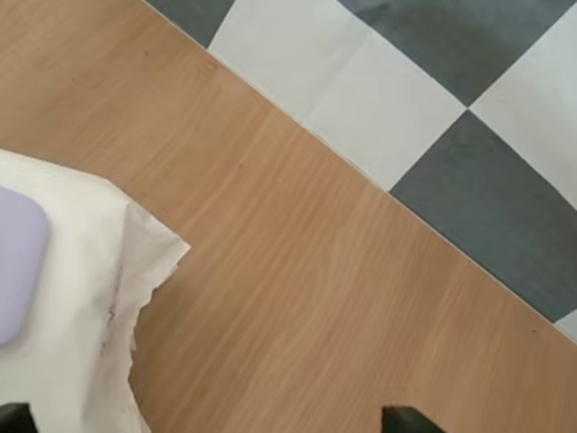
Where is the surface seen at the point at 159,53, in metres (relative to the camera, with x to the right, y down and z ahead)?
(-0.082, -0.103, 0.398)

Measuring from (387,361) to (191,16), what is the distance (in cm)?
25.2

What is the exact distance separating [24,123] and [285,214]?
0.510 feet

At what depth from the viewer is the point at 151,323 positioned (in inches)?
12.24

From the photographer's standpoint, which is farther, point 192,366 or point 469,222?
point 469,222

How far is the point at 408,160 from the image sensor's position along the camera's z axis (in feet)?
1.362

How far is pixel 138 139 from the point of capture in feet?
1.184

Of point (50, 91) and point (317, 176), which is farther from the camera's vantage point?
point (317, 176)

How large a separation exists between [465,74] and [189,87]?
0.168 m

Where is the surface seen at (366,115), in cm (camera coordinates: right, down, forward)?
(5.1, -6.5, 40.9)

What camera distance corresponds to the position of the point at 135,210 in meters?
0.276

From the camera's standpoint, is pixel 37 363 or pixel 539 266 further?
pixel 539 266

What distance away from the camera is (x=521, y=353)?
415 millimetres

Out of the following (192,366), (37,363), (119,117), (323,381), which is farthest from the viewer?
(119,117)

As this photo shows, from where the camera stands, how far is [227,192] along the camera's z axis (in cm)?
37.1

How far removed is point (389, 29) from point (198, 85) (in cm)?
12.2

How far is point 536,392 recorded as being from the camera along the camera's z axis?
1.325 feet

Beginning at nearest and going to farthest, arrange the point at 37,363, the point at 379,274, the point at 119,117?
the point at 37,363 < the point at 119,117 < the point at 379,274

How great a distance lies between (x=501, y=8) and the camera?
0.344 meters

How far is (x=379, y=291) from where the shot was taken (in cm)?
38.6

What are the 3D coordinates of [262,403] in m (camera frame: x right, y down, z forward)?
(-0.013, 0.097, 0.316)

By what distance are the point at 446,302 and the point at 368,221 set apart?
0.074 metres

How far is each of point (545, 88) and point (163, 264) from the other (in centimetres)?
23.2
